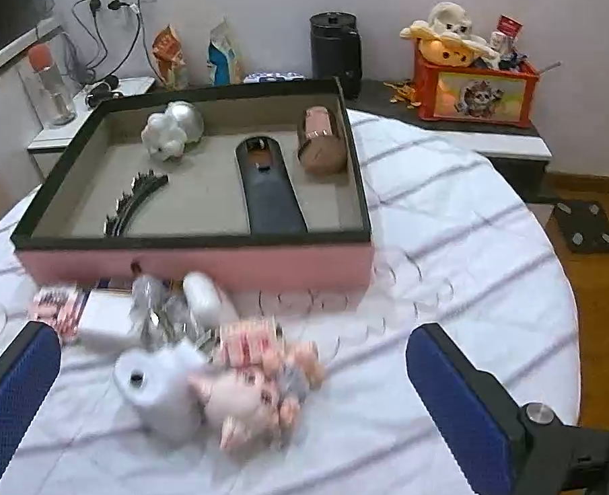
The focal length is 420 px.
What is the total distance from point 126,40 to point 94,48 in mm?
132

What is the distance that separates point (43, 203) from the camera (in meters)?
0.320

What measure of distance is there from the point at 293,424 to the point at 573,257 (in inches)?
52.62

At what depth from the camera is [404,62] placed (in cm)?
115.5

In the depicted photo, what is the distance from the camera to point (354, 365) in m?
0.265

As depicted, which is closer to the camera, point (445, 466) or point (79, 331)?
point (445, 466)

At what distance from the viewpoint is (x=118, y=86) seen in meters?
1.186

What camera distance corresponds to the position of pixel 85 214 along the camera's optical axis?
371 mm

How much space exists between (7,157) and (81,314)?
3.208 ft

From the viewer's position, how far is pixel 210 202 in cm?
37.4

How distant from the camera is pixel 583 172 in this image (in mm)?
1367

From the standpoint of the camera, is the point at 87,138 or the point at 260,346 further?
the point at 87,138

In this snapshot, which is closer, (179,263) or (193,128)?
(179,263)

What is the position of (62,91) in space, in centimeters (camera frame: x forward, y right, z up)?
(100.9, -70.1, 45.6)

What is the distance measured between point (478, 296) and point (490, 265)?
0.109 ft

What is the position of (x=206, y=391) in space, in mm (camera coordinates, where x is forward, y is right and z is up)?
(219, -52, -82)

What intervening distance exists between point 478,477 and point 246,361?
17.3 cm

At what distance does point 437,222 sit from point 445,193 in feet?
0.134

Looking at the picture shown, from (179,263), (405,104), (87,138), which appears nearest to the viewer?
(179,263)

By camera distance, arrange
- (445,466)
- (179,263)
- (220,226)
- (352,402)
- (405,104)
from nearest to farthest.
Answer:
(445,466) → (352,402) → (179,263) → (220,226) → (405,104)

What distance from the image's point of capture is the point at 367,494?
20.5 centimetres

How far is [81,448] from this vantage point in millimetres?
219

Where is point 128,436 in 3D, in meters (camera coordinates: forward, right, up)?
(0.229, -0.107, -0.124)
